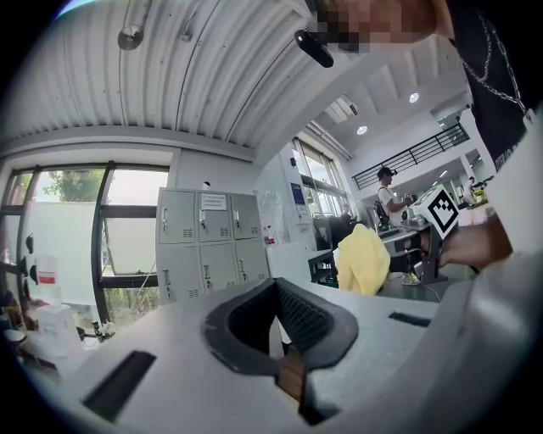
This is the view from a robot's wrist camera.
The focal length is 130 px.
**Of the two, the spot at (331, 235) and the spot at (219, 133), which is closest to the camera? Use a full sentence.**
Between the spot at (219, 133) and the spot at (331, 235), the nearer to the camera turns out to be the spot at (219, 133).

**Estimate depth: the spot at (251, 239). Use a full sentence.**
By my estimate, the spot at (251, 239) is 1.19 m from the camera.

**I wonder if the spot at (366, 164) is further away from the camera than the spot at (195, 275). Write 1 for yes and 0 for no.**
1

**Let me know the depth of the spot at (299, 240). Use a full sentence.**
From where the picture was taken, the spot at (299, 240) is about 2.22 m away.

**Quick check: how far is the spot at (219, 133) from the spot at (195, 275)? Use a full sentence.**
Going straight from the spot at (219, 133) to the spot at (195, 275) covers 1.86 m.

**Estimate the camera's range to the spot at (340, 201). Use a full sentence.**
The range from the camera to the spot at (340, 201) is 4.62 m.

